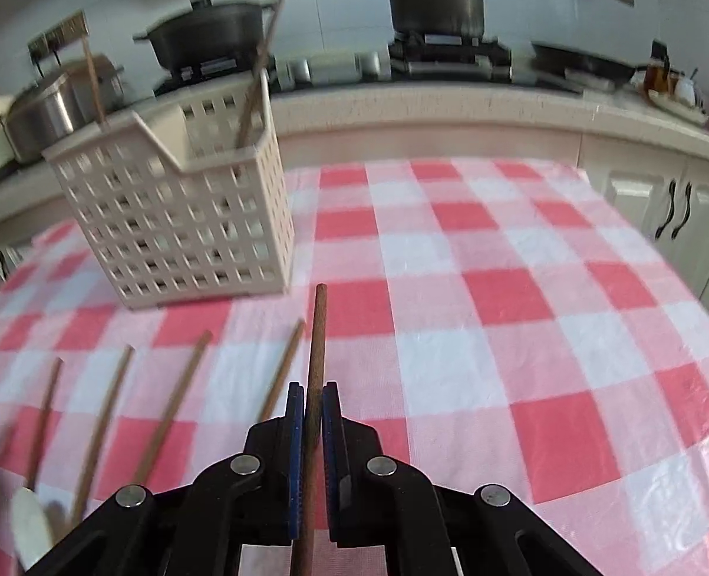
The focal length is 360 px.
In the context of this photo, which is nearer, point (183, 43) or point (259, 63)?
point (259, 63)

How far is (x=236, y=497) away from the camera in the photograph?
0.062 m

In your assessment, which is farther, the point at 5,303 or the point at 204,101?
the point at 5,303

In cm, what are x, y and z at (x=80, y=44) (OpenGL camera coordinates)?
(-79.5, 77.3, -68.0)

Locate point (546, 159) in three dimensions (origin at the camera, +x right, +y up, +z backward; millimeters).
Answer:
(284, 188, -455)

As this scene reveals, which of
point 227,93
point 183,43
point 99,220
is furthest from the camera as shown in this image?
point 183,43

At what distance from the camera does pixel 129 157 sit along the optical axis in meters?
0.180

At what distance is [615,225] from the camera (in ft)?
1.023

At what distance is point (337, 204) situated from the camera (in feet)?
1.214

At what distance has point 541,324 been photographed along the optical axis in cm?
21.8

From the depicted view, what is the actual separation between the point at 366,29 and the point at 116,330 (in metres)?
0.949

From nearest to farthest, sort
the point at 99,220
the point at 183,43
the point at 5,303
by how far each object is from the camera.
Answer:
the point at 99,220, the point at 5,303, the point at 183,43

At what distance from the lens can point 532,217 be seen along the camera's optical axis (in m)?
0.325

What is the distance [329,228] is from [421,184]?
132 millimetres

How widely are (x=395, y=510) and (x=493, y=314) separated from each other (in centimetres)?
19.0

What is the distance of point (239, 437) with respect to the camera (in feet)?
0.563

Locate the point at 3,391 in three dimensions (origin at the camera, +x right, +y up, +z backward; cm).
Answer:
(-29.7, -8.6, -19.2)

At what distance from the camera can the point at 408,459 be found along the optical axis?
15.9cm

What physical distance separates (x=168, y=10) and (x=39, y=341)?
0.968 meters

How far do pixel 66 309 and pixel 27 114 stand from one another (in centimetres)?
62.3

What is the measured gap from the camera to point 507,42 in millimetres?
813

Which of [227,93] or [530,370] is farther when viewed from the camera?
[227,93]

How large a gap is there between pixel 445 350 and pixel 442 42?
1.993ft
